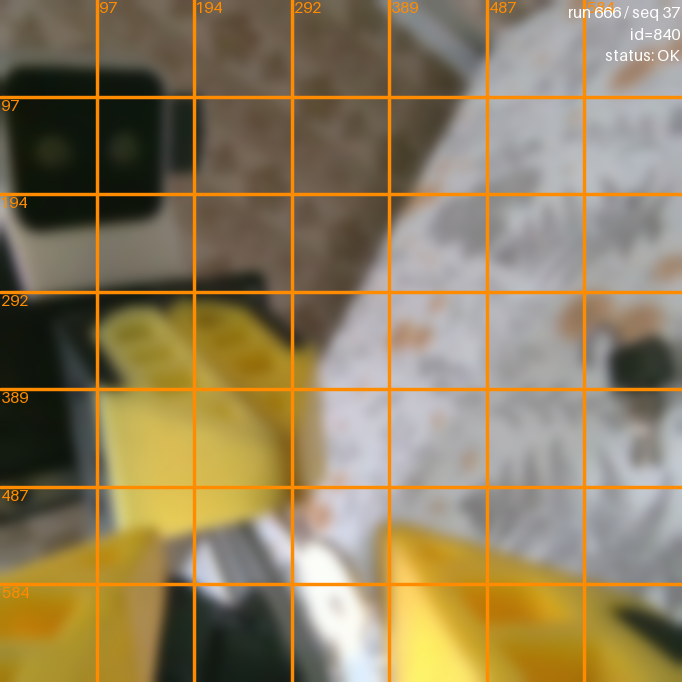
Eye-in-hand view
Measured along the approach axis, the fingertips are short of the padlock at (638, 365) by 21.1 cm.
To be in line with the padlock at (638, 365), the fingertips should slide 21.9 cm to the right.
